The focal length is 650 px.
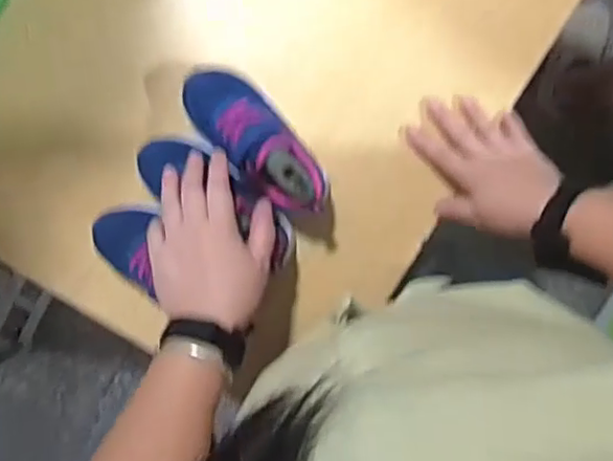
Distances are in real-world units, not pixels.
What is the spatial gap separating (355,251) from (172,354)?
0.23 meters

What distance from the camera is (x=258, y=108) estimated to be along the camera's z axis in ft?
1.98

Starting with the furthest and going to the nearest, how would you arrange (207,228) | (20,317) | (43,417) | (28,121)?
(43,417) > (20,317) > (28,121) > (207,228)

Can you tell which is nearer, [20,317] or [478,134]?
[478,134]

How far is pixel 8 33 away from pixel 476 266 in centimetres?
49.4

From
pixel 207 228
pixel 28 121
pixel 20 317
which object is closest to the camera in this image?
pixel 207 228

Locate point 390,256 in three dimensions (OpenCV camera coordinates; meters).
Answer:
(0.085, 0.026, 0.658)

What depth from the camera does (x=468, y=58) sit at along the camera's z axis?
2.197 ft

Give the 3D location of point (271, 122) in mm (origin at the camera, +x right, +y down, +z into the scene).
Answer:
(-32, -100, 603)

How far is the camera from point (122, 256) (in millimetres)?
613

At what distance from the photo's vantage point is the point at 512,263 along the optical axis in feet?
2.01

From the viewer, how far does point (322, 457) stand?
302 millimetres

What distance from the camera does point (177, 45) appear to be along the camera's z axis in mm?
645

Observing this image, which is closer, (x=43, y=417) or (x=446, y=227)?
(x=446, y=227)

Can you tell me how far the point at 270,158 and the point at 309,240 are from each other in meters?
0.12

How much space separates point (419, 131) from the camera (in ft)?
2.16

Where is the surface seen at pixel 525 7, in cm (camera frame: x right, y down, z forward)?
(22.5, -22.8, 66.9)

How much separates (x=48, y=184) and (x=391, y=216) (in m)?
0.34

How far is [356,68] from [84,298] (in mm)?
357

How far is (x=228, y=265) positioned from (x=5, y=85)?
0.29 metres

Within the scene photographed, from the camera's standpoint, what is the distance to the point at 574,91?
4.258 ft

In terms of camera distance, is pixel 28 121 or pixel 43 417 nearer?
pixel 28 121

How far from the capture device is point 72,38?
2.061 ft
